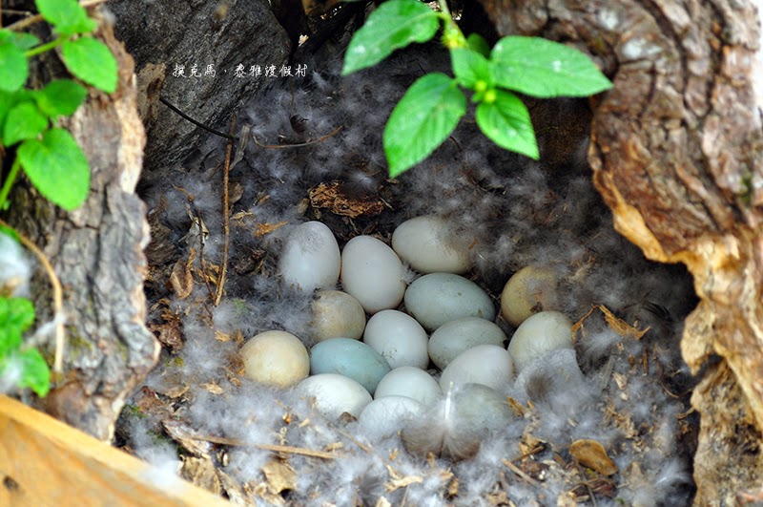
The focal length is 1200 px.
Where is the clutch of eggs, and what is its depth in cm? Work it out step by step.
Location: (406, 333)
Edge pixels: (255, 336), (569, 339)
Size in the image = sqrt((569 - 255)^2 + (339 - 336)^2) = 314 px
Actual size ≈ 22.5 cm
Distance from the camera = focal length * actual size / size in the image = 1200 * 22.5 / 314 = 86.0 cm
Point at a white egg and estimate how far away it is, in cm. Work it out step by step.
Location: (446, 300)
Edge pixels: (405, 298), (492, 302)
Size in the image = sqrt((492 - 405)^2 + (302 - 298)^2) = 87 px
Actual size ≈ 6.4 cm
Distance from the camera = focal length * actual size / size in the image = 1200 * 6.4 / 87 = 88.3 cm
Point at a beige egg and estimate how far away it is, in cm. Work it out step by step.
Location: (430, 246)
Edge pixels: (395, 230), (469, 264)
Size in the image = sqrt((469 - 395)^2 + (264 - 230)^2) = 81 px
Actual size ≈ 6.1 cm
Distance from the camera = focal length * actual size / size in the image = 1200 * 6.1 / 81 = 90.4 cm
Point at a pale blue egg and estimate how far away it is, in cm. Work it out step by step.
Location: (349, 361)
Edge pixels: (310, 350), (388, 371)
Size in the image = sqrt((388 - 310)^2 + (371 - 350)^2) = 81 px
Actual size ≈ 5.7 cm
Distance from the camera = focal length * actual size / size in the image = 1200 * 5.7 / 81 = 84.4 cm
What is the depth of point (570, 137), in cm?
83.3
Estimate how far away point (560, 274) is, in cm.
83.9
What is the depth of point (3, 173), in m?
0.649
